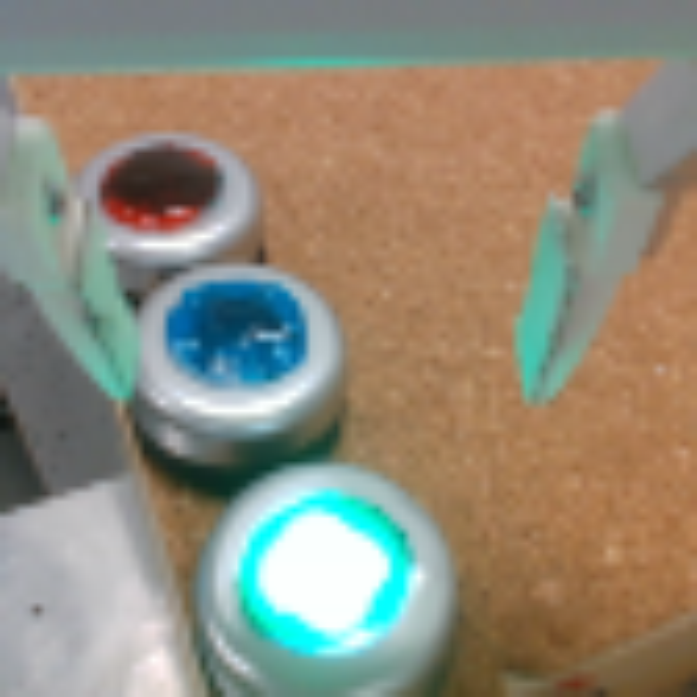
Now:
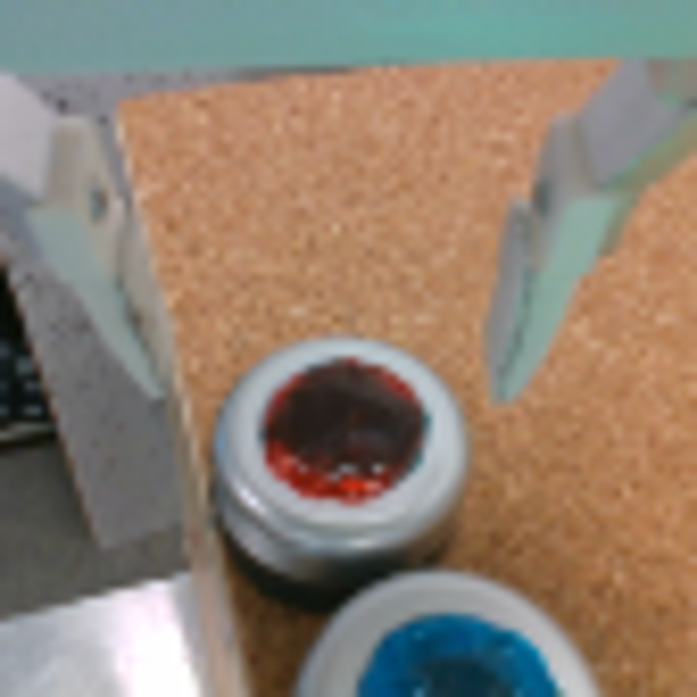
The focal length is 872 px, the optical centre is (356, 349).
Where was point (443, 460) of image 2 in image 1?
[236, 202]
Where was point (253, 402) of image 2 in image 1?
[95, 175]
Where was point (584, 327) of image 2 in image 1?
[373, 142]
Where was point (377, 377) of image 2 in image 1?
[187, 153]
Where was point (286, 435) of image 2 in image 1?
[118, 191]
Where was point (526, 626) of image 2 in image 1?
[287, 287]
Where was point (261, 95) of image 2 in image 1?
out of view
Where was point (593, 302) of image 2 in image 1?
[381, 125]
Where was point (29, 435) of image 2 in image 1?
out of view
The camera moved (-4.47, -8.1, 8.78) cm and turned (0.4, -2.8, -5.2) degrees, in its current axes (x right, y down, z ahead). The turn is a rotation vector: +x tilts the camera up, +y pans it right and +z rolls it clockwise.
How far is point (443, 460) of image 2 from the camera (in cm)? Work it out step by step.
Same point in image 1: (236, 202)
Lens distortion: small
With the camera's turn undone = (236, 202) rotated by (-0.4, 2.8, 5.2) degrees = (293, 201)
Disparity in y = 201 - 460 = -259 px
Pixels from centre = 201 - 349 = -148 px
Depth = (focal length · move down - pixels from centre · move ahead) / disparity = (872 · (-8.1) - (-148) · 8.78) / (-259) = (-7063.2 - (-1299.44)) / (-259) = -5763.76 / (-259) = 22.3 cm
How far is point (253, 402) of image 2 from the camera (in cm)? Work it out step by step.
Same point in image 1: (95, 175)
Lens distortion: small
With the camera's turn undone = (95, 175) rotated by (-0.4, 2.8, 5.2) degrees = (157, 163)
Disparity in y = 163 - 402 = -239 px
Pixels from centre = 163 - 349 = -186 px
Depth = (focal length · move down - pixels from centre · move ahead) / disparity = (872 · (-8.1) - (-186) · 8.78) / (-239) = (-7063.2 - (-1633.08)) / (-239) = -5430.12 / (-239) = 22.7 cm
